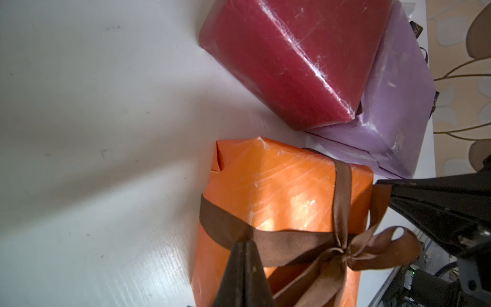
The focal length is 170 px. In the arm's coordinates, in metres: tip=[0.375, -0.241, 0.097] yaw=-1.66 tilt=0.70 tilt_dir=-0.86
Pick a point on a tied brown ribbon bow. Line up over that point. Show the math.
Tied brown ribbon bow: pixel (335, 251)
Where the gripper would land: (229, 235)
Offset right in the image: about 0.078 m
Offset up in the image: about -0.019 m
Image right, in the arm's axes = (cos(yaw), sin(yaw)) = (cos(-1.66), sin(-1.66)) = (-0.089, -0.996)
Image up, in the arm's axes = (-sin(yaw), cos(yaw)) = (0.996, -0.089)
Move = offset right * image right + offset up * image up = 0.078 * (-0.089, -0.996) + (-0.019) * (0.996, -0.089) = (-0.026, -0.076) m
Target = tip + move = (0.375, -0.241) + (-0.026, -0.076) = (0.349, -0.317) m
Length of the move = sqrt((-0.026)^2 + (-0.076)^2) = 0.080 m
Lined up to begin with (within 0.02 m)? 0.080 >= 0.02, so no
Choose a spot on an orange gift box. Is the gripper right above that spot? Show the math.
Orange gift box: pixel (271, 182)
Where the gripper would land: (229, 235)
Offset right in the image: about 0.023 m
Offset up in the image: about 0.032 m
Image right, in the arm's axes = (cos(yaw), sin(yaw)) = (cos(-1.66), sin(-1.66)) = (-0.089, -0.996)
Image up, in the arm's axes = (-sin(yaw), cos(yaw)) = (0.996, -0.089)
Move = offset right * image right + offset up * image up = 0.023 * (-0.089, -0.996) + 0.032 * (0.996, -0.089) = (0.030, -0.026) m
Target = tip + move = (0.375, -0.241) + (0.030, -0.026) = (0.405, -0.267) m
Length of the move = sqrt(0.030^2 + (-0.026)^2) = 0.040 m
Lined up (within 0.02 m)? 0.040 >= 0.02, so no
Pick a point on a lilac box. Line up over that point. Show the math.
Lilac box: pixel (379, 141)
Where the gripper would land: (229, 235)
Offset right in the image: about 0.150 m
Offset up in the image: about 0.062 m
Image right, in the arm's axes = (cos(yaw), sin(yaw)) = (cos(-1.66), sin(-1.66)) = (-0.089, -0.996)
Image up, in the arm's axes = (-sin(yaw), cos(yaw)) = (0.996, -0.089)
Move = offset right * image right + offset up * image up = 0.150 * (-0.089, -0.996) + 0.062 * (0.996, -0.089) = (0.048, -0.155) m
Target = tip + move = (0.375, -0.241) + (0.048, -0.155) = (0.423, -0.396) m
Length of the move = sqrt(0.048^2 + (-0.155)^2) = 0.162 m
Lined up to begin with (within 0.02 m)? 0.162 >= 0.02, so no
